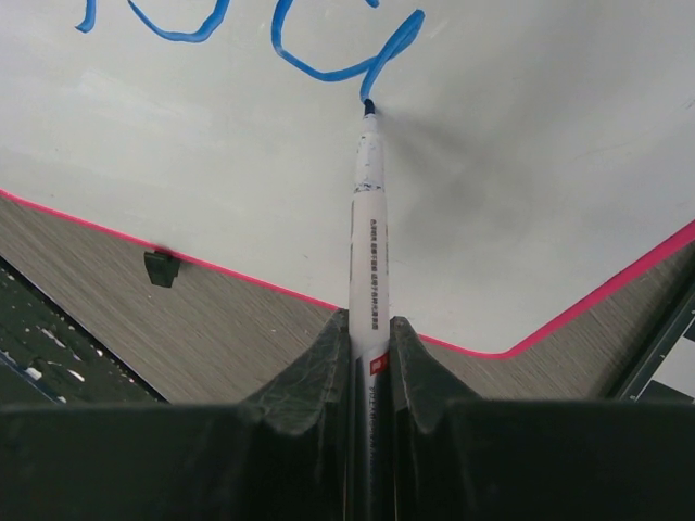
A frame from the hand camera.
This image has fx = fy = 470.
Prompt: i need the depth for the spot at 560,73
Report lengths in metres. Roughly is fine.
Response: Approximately 0.11 m.

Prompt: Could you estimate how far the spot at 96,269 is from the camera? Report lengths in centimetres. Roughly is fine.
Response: The spot at 96,269 sits about 35 cm away.

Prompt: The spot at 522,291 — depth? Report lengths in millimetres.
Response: Close to 210 mm.

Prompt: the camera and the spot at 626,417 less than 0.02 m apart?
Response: No

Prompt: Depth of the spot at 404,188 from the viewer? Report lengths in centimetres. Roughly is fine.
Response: I'd estimate 18 cm.

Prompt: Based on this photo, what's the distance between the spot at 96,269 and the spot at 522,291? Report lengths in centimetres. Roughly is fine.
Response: Just about 30 cm.

